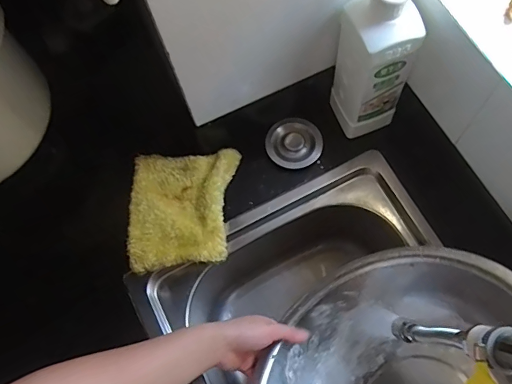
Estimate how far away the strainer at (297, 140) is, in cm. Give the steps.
Endpoints: (264, 144), (323, 144)
True size ~ 8.8 cm
Size in the image = 323 - 264 = 59 px
Focal length ~ 430 px
Distance from the camera = focal length * true size / size in the image = 430 * 8.8 / 59 = 64.1 cm
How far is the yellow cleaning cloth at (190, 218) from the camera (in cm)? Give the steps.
Endpoints: (155, 154), (155, 271)
True size ~ 16.3 cm
Size in the image = 271 - 154 = 117 px
Distance from the camera = focal length * true size / size in the image = 430 * 16.3 / 117 = 59.9 cm
